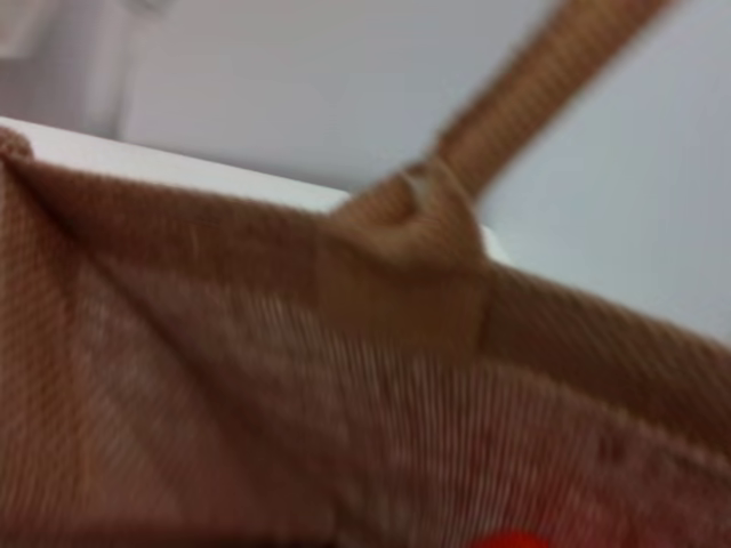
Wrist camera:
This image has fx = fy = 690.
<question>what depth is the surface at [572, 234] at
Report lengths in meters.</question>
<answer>0.597 meters</answer>
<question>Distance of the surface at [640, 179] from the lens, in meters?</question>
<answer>0.530 meters</answer>
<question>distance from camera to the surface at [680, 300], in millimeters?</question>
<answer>472 millimeters</answer>
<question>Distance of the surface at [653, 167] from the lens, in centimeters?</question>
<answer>51.7 centimeters</answer>
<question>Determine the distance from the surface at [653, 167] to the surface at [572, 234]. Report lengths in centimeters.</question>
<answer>9.9 centimeters</answer>
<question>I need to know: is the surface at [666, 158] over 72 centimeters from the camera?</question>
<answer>no</answer>
